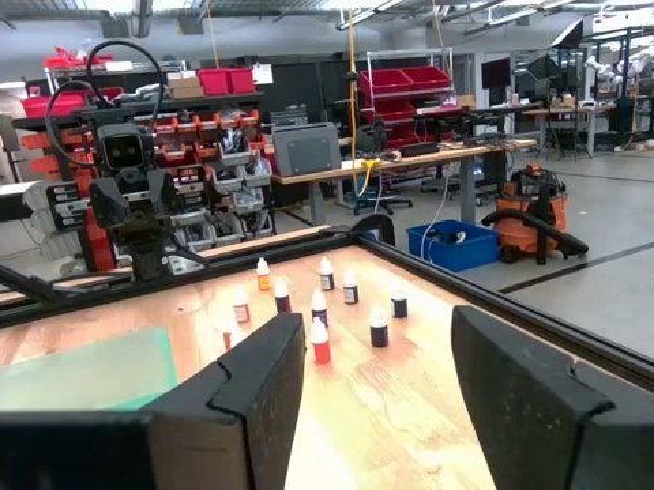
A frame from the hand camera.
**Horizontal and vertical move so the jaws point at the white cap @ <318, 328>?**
Move 3.1 centimetres left and 18.3 centimetres down to align with the white cap @ <318, 328>.

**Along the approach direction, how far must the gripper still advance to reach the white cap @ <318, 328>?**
30.1 centimetres or so.

